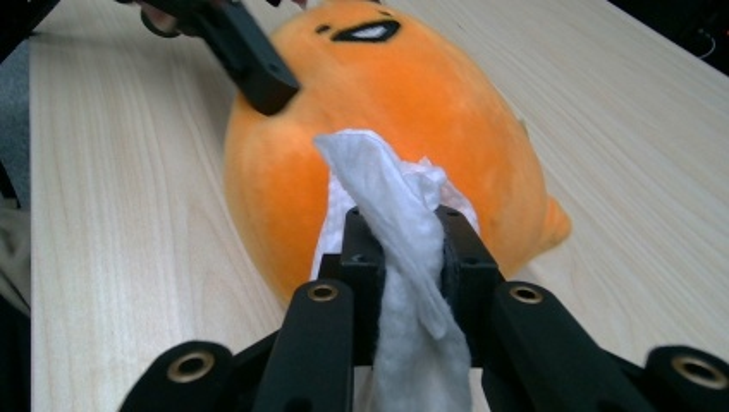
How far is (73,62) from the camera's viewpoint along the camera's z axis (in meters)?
0.244

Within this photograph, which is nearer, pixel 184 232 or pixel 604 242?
pixel 184 232

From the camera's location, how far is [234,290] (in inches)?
6.64

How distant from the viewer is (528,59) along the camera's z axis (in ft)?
1.133

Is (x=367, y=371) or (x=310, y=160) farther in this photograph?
(x=310, y=160)

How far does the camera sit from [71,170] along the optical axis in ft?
0.636

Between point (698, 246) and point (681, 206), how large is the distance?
0.033 m

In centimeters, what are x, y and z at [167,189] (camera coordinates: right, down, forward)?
(-10.3, -0.9, 19.6)

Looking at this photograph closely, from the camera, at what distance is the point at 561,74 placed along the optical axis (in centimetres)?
33.9

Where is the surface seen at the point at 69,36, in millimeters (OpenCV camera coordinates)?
(-206, -118, 260)

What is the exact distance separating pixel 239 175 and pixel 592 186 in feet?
0.769

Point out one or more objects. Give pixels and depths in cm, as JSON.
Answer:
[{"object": "crumpled white wipe", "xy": [379, 172], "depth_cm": 8.8}, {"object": "plush toy", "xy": [413, 88], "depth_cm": 13.3}]

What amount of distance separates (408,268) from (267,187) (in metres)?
0.051

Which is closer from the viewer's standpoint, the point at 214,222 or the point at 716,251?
the point at 214,222

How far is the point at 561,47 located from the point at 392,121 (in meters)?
0.347

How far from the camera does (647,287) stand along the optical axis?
20.7 cm

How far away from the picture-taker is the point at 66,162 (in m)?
0.196

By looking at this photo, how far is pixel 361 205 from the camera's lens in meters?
0.087
